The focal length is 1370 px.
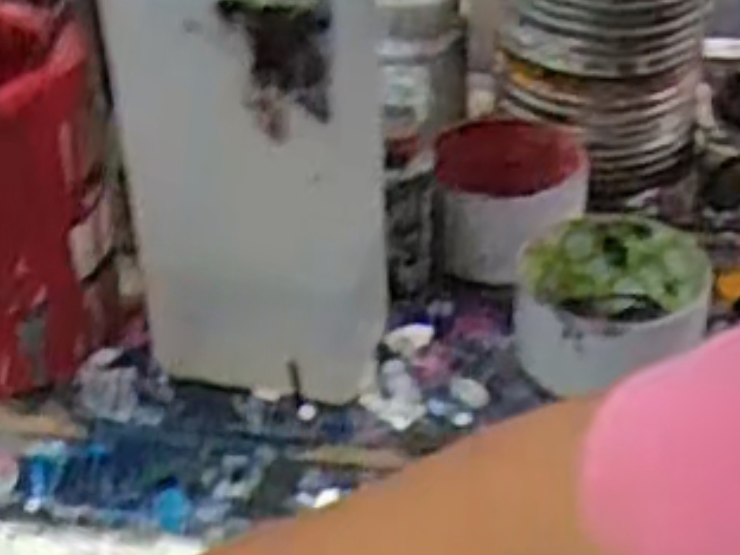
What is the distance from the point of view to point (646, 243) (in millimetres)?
629

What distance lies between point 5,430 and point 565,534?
37.5 centimetres

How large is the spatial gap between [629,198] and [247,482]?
25.8cm

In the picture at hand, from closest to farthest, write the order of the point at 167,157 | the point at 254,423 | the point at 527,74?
the point at 167,157
the point at 254,423
the point at 527,74

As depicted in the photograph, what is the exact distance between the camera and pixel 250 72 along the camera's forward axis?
0.513m

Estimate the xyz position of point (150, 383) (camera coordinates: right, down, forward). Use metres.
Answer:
(-0.099, 0.047, 0.617)

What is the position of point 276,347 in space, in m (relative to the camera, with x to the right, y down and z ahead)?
(-0.040, 0.030, 0.591)

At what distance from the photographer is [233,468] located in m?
0.588

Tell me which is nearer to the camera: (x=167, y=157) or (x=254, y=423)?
(x=167, y=157)

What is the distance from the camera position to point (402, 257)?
0.632 m

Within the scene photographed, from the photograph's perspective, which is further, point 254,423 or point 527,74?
point 527,74

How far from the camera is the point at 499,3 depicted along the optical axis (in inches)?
26.84

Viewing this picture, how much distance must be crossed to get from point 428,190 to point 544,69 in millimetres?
112

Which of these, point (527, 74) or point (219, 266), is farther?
point (527, 74)

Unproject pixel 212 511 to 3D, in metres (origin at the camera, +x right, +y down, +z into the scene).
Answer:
(-0.066, 0.098, 0.577)

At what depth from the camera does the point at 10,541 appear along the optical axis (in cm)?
49.4

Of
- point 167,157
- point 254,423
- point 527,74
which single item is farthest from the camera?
point 527,74

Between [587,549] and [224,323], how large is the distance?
318 mm

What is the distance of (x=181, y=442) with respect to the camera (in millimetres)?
596

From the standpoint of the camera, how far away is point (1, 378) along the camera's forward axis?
0.603 metres

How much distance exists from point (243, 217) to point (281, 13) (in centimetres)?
9.1

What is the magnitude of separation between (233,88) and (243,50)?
15 millimetres

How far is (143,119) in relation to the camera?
526 mm
